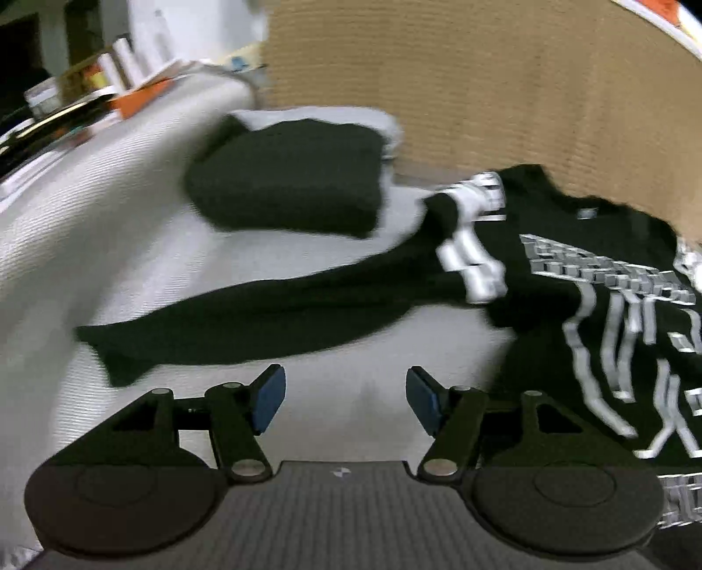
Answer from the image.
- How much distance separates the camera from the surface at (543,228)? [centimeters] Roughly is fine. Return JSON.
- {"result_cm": 36}
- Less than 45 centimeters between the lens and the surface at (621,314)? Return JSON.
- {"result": true}
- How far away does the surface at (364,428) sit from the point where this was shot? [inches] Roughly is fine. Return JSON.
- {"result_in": 8}
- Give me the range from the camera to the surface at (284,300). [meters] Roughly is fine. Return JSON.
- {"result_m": 0.27}
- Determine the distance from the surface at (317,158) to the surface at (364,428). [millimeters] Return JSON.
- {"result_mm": 271}
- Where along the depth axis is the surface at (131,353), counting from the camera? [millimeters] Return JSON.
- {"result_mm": 239}
